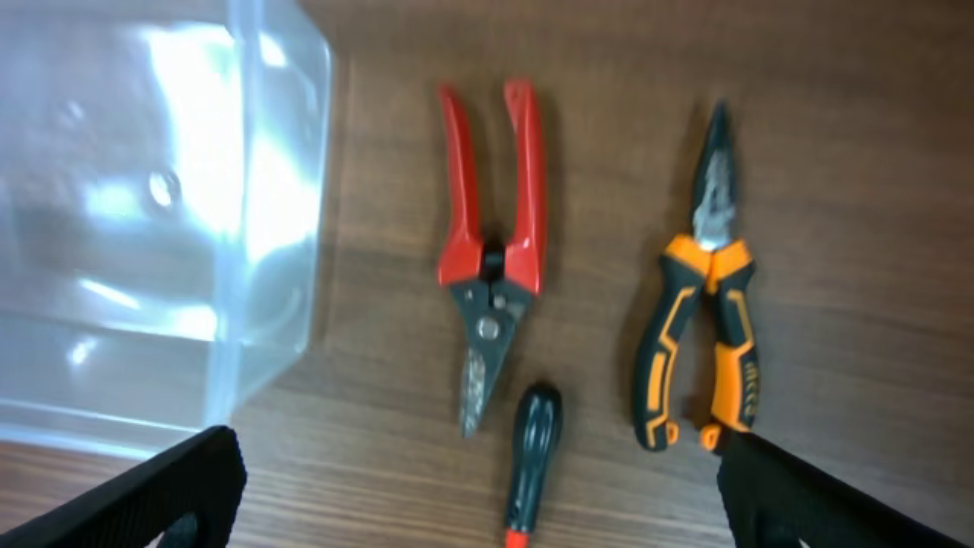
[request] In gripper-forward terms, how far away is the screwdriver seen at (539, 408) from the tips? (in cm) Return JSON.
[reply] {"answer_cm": 11.4}
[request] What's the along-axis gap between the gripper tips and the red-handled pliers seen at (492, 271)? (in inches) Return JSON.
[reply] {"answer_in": 5.7}
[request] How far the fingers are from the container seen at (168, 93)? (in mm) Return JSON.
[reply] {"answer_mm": 258}
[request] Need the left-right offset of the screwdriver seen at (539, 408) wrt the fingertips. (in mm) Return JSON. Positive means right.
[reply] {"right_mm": 26}
